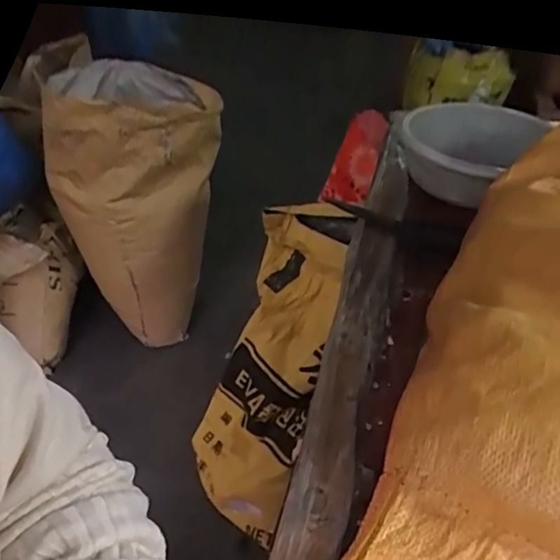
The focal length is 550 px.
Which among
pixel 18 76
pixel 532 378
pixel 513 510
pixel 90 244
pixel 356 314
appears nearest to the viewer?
pixel 513 510

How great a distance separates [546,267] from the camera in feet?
1.284

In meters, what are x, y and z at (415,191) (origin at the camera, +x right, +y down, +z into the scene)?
(0.186, -0.122, 0.751)

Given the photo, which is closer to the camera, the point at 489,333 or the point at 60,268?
the point at 489,333

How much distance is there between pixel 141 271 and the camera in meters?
1.377

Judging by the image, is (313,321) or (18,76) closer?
(313,321)

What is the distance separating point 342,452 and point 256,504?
66.4 centimetres

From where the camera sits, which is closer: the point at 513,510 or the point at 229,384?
the point at 513,510

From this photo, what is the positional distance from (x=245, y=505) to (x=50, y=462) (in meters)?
0.800

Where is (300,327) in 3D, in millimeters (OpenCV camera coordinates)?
(36, 86, 994)

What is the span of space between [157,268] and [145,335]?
214 mm

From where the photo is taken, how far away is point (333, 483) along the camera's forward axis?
0.375 metres

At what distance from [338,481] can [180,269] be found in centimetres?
109.4

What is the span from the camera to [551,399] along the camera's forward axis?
296mm

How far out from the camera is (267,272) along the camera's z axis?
3.433 feet

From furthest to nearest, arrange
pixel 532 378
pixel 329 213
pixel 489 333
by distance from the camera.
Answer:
1. pixel 329 213
2. pixel 489 333
3. pixel 532 378

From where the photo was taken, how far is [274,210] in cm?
99.7

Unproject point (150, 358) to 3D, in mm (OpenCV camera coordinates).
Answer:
(-355, 215, 1502)

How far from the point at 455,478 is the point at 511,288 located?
16.0 cm

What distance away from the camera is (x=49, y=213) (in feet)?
4.862

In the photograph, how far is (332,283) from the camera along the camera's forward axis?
96.5 cm

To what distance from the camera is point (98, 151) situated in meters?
1.223

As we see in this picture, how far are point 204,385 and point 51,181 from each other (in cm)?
64.5
